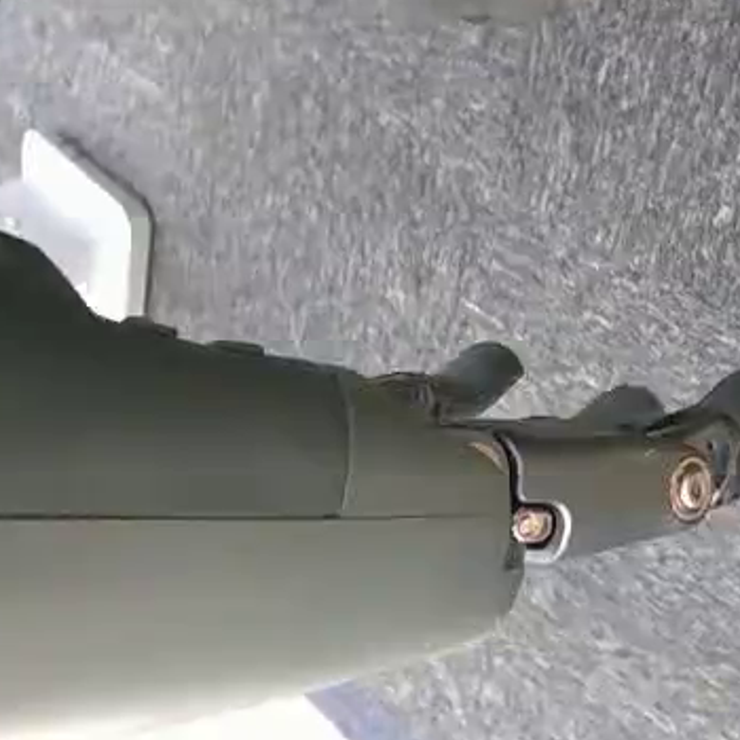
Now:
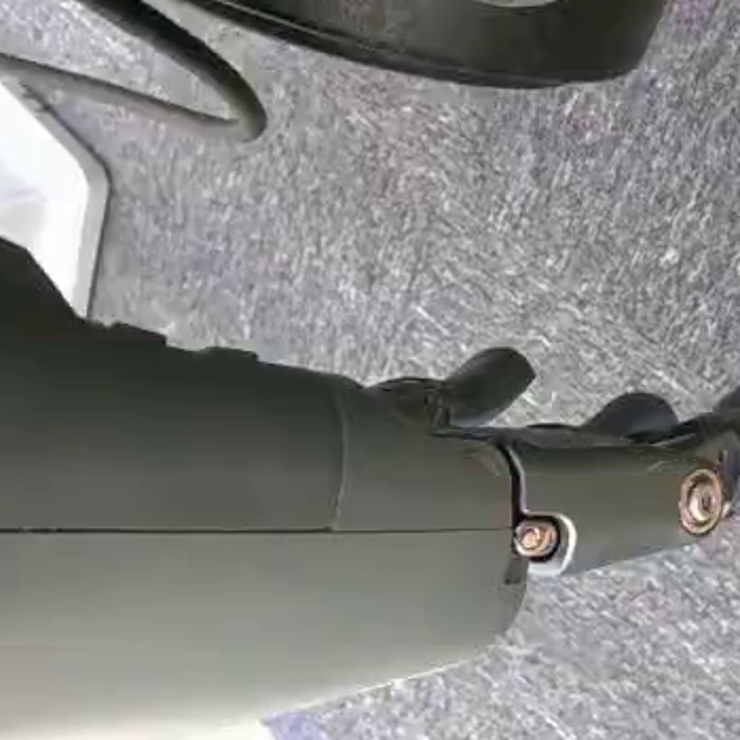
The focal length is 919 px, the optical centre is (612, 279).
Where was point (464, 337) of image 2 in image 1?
[518, 327]
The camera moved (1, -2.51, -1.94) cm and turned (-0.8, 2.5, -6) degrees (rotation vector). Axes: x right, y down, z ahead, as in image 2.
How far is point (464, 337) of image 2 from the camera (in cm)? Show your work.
Match in image 1: (518, 327)
Lens distortion: small
Without the rotation = (518, 327) rotated by (0.8, -2.5, 6) degrees = (474, 302)
Disparity in y = 302 - 337 = -35 px
Pixels from centre = 302 - 279 = 23 px
Depth = (focal length · move down - pixels from centre · move ahead) / disparity = (919 · (-2.51) - 23 · (-1.94)) / (-35) = (-2306.69 - (-44.62)) / (-35) = -2262.07 / (-35) = 64.6 cm
